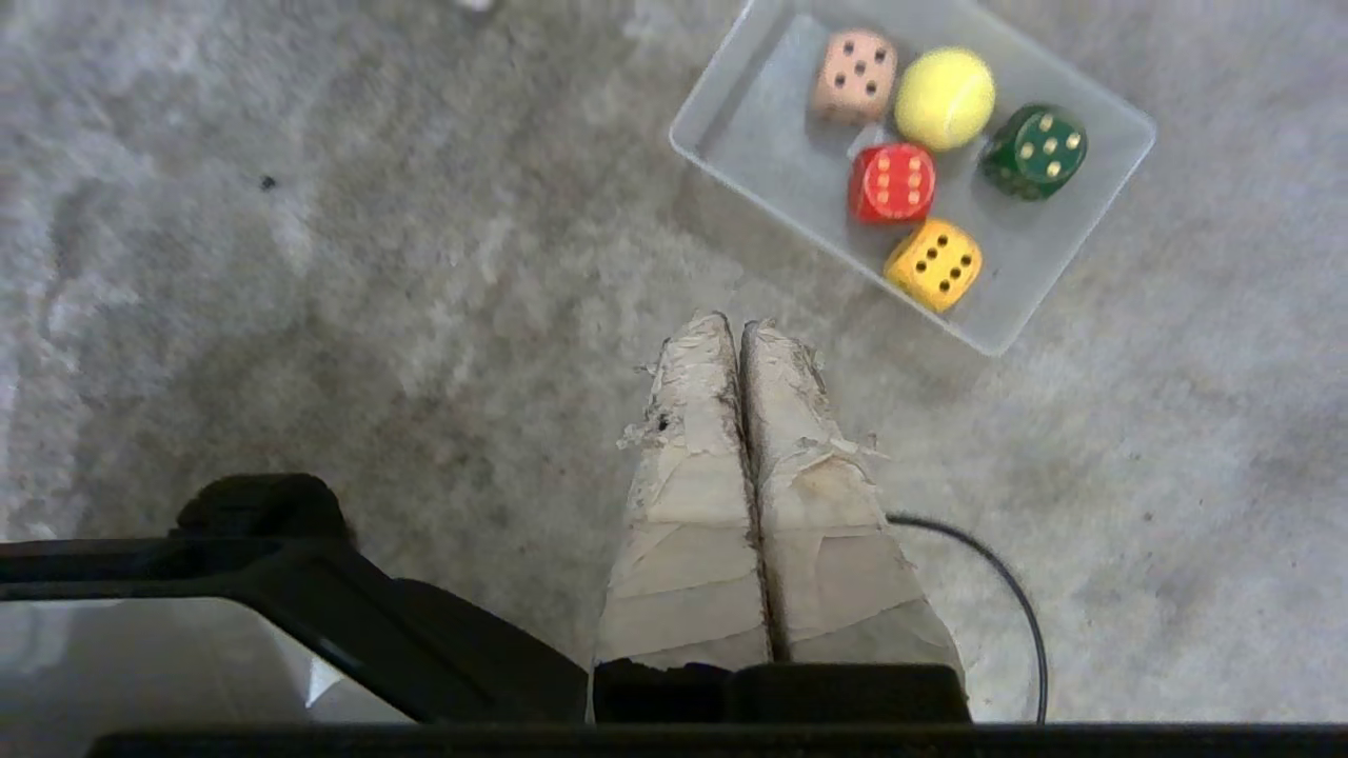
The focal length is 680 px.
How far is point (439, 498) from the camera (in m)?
0.542
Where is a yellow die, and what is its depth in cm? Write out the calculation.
Position in the image: (933, 264)
Endpoints: (909, 296), (964, 232)
Span in pixels = sqrt((964 - 909)**2 + (296 - 232)**2) = 84 px
Physical span ~ 5.4 cm
Depth = focal length * physical span / span in pixels = 680 * 5.4 / 84 = 43.7 cm
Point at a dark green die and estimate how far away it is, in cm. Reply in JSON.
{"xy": [1035, 150], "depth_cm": 44.0}
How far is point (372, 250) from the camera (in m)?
0.522
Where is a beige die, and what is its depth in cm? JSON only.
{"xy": [853, 74], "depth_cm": 44.2}
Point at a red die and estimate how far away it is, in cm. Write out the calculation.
Position in the image: (891, 183)
Endpoints: (849, 183), (935, 183)
Span in pixels = 935 - 849 = 86 px
Physical span ~ 5.6 cm
Depth = focal length * physical span / span in pixels = 680 * 5.6 / 86 = 44.3 cm
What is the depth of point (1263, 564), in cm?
52.5
